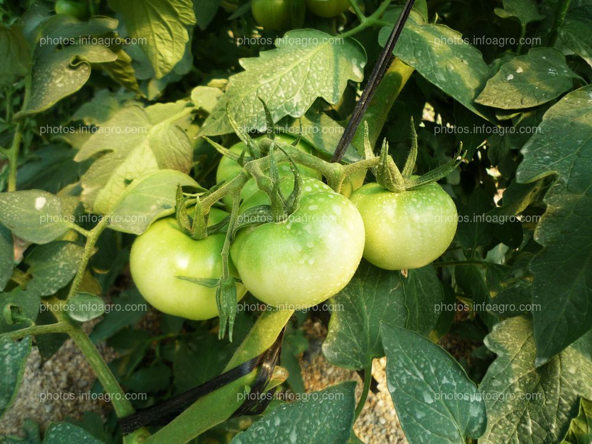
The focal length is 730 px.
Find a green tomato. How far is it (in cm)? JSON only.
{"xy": [301, 248], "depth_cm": 34.2}
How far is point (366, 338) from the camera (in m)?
0.432
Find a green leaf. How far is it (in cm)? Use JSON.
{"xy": [288, 79], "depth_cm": 44.1}
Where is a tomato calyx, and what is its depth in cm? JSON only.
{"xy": [405, 177], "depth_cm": 39.2}
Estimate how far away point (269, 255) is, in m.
0.345
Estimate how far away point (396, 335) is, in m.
0.386
